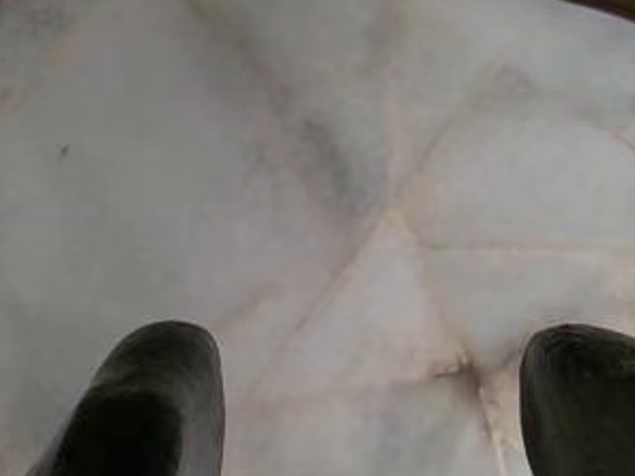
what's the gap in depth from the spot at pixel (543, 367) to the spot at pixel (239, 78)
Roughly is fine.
About 63 centimetres.

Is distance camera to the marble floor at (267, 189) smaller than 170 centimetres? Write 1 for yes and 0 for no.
1

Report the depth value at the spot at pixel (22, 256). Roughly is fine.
Somewhere near 69 centimetres.

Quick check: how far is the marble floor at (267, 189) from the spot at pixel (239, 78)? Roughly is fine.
Around 10 centimetres.

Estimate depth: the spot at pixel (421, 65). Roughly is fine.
That's 72 centimetres.

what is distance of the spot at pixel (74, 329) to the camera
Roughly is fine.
It's about 68 centimetres away.

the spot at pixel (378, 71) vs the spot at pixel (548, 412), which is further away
The spot at pixel (378, 71), by depth.

